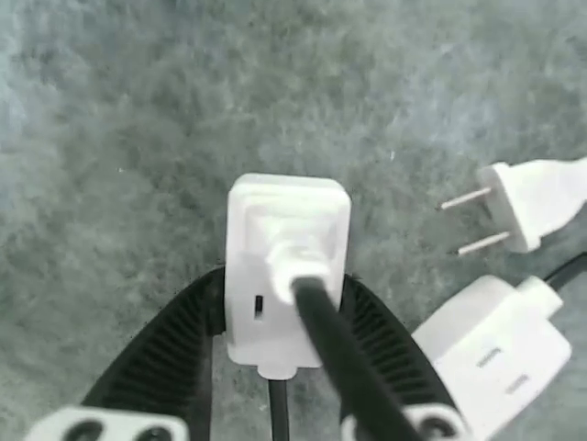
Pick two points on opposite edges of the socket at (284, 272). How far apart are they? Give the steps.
Real size ≈ 5.9 cm
Endpoints: (277, 378), (291, 176)
Size in the image = √((291 - 277)² + (378 - 176)²) = 202 px
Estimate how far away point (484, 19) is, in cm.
12.1
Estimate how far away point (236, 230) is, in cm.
10.6
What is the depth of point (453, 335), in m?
0.14
